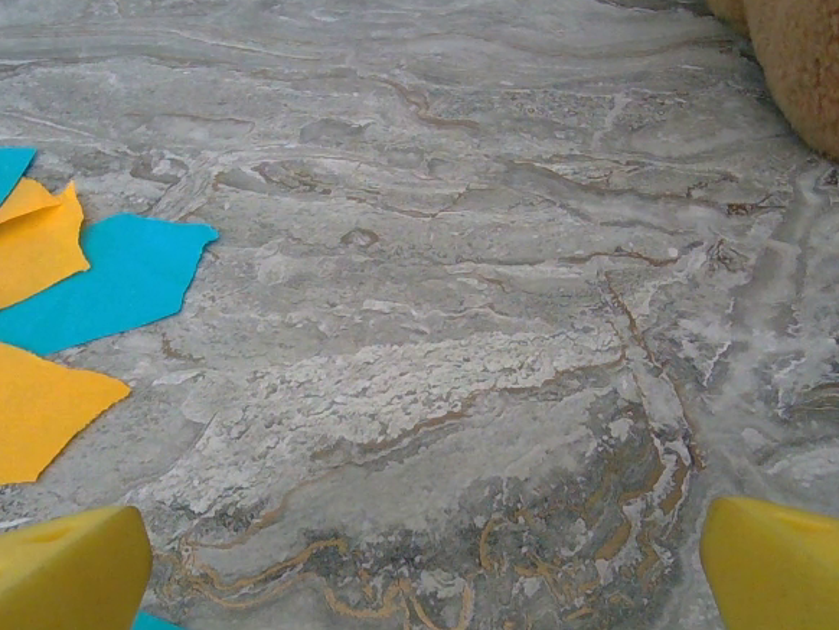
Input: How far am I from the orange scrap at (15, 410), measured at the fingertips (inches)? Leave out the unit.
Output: 6.0
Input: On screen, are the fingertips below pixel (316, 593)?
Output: no
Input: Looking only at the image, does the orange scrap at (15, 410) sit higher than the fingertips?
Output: yes
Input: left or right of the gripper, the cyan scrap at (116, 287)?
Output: left
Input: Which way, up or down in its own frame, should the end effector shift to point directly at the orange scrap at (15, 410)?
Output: down
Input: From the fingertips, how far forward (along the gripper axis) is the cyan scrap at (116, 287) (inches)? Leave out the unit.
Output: 4.9
